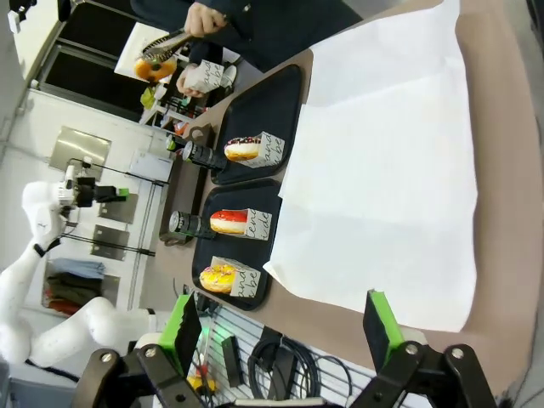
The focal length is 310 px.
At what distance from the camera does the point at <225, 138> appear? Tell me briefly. Roughly 0.821 m from the viewpoint.
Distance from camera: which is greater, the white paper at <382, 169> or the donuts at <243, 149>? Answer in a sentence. It would be the donuts.
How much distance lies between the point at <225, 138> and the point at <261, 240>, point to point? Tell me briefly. Somewhere around 0.354 m.
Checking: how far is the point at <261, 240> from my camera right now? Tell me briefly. 0.598 m or so.
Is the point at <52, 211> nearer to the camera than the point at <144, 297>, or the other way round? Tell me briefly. The point at <52, 211>, it seems.
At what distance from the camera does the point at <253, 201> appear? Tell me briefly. 0.651 m.
